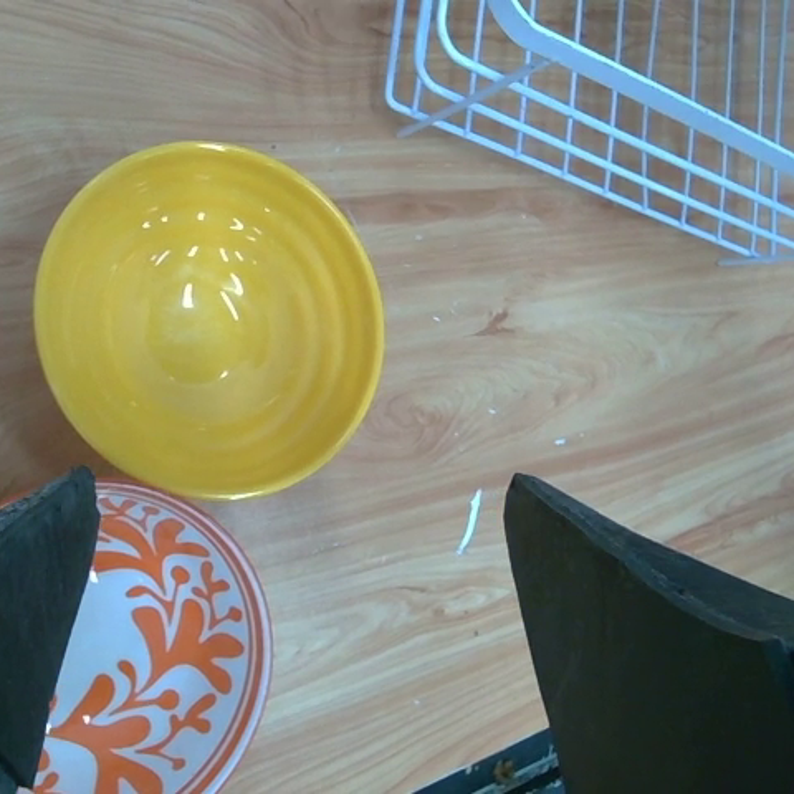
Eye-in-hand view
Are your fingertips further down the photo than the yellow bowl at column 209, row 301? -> yes
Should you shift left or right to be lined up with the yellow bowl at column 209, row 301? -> left
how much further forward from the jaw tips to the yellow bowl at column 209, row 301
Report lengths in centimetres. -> approximately 12.4 cm
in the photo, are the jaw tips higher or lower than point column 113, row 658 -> higher
